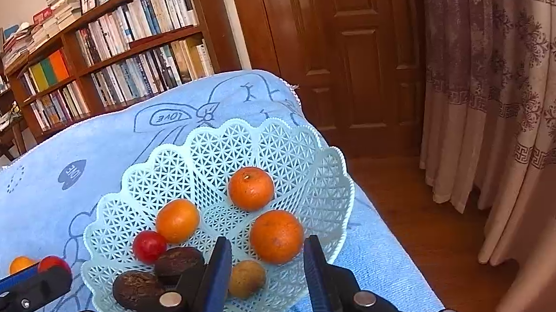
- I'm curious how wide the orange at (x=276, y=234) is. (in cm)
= 3.7
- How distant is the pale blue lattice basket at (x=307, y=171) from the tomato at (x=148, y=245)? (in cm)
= 14.3
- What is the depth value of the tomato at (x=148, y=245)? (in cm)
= 21.0
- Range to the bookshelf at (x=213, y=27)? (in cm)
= 105.5
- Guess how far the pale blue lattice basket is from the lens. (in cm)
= 23.8
